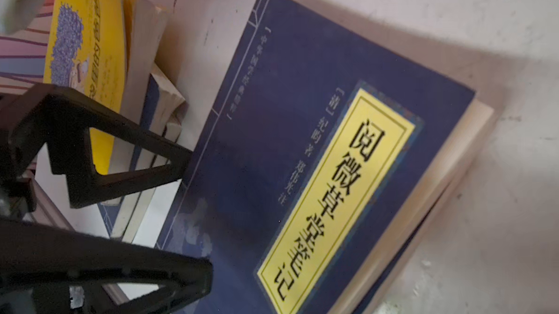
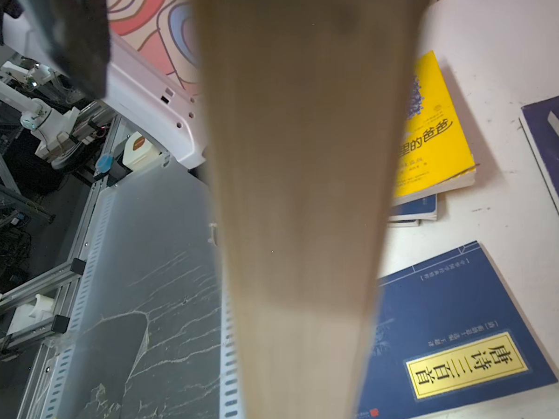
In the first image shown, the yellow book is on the left.
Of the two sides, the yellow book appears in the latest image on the right.
